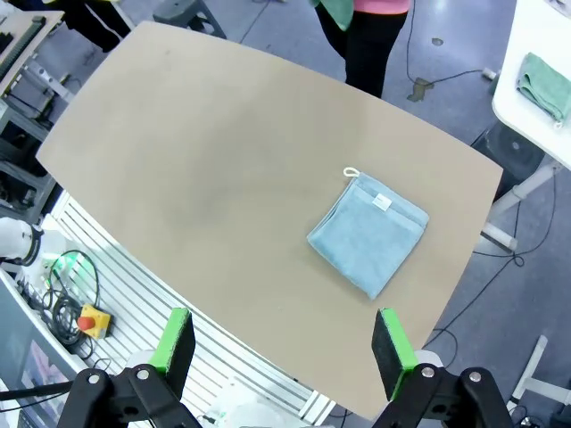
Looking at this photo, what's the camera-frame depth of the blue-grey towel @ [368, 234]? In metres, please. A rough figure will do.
It's roughly 0.59 m from the lens.
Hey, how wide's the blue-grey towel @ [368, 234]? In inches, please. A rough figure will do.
7 in, roughly.
